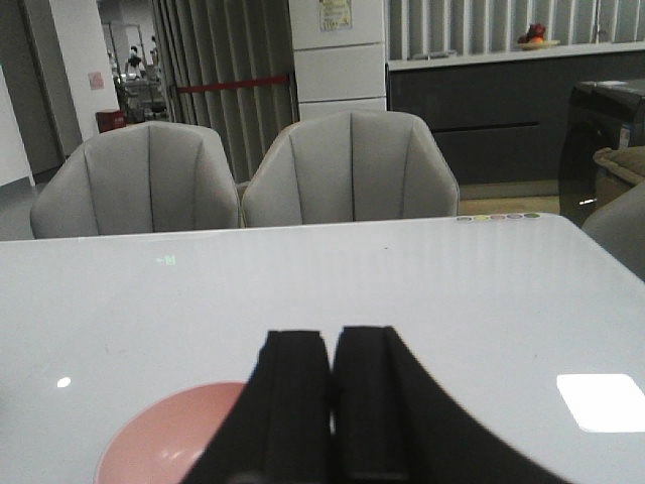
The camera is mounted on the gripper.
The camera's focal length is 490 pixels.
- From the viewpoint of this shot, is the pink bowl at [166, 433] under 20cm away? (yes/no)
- no
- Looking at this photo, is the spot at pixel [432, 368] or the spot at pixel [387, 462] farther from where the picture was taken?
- the spot at pixel [432, 368]
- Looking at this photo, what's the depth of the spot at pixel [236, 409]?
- 8.3cm
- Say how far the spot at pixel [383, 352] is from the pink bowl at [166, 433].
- 32.8cm
